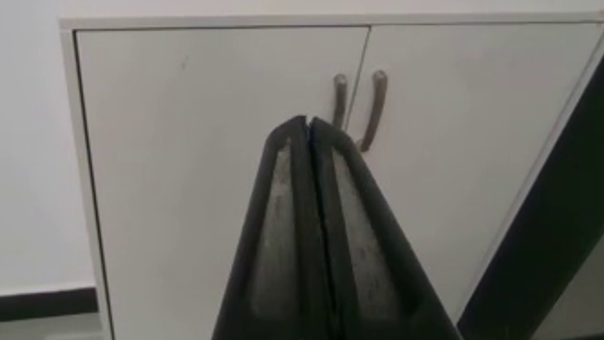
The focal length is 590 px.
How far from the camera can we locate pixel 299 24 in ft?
1.350

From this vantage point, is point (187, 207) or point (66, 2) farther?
point (187, 207)

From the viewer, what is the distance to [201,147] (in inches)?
18.07

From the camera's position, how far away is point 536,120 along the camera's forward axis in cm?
55.8

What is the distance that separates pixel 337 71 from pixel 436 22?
8.2cm

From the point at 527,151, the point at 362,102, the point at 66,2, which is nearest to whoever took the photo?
the point at 66,2

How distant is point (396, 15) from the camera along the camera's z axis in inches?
17.05

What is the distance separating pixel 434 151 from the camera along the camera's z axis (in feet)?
1.789

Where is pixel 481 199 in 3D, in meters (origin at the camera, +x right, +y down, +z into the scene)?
(0.181, 0.030, 0.616)

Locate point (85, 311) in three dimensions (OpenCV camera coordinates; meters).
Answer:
(-0.350, 0.229, 0.939)

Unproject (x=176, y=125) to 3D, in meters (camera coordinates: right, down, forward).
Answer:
(-0.094, -0.034, 0.438)

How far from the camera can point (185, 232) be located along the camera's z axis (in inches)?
20.50

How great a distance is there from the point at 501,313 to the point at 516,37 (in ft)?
1.884

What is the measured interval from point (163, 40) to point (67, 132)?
38.0 centimetres

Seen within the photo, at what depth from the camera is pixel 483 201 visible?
0.619 m

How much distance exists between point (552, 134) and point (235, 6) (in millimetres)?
340

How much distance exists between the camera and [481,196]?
0.614 metres

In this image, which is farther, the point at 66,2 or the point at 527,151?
the point at 527,151

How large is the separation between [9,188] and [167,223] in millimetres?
361

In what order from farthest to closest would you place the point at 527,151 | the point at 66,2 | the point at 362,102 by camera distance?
the point at 527,151 > the point at 362,102 > the point at 66,2

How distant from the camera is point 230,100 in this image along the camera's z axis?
0.437m

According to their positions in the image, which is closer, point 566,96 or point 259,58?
point 259,58

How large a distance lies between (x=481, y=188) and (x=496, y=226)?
0.073m
